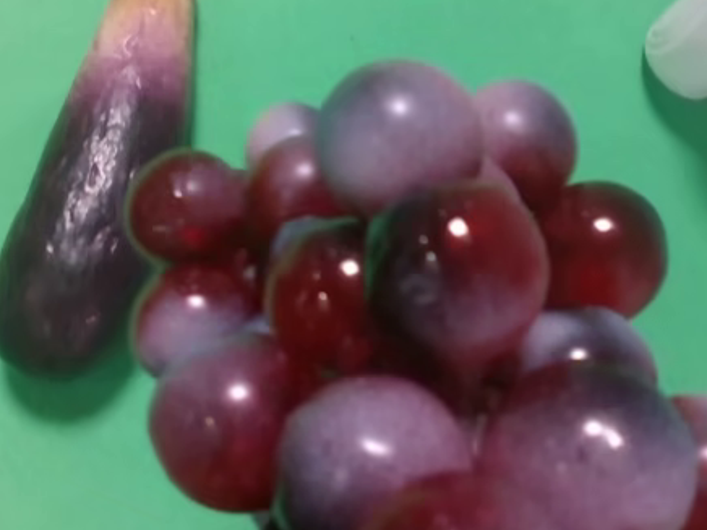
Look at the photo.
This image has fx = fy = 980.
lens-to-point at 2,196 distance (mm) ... 346
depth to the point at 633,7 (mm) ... 405
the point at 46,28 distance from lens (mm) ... 362
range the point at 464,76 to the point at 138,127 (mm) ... 133
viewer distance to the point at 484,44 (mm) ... 390
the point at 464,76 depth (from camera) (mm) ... 386
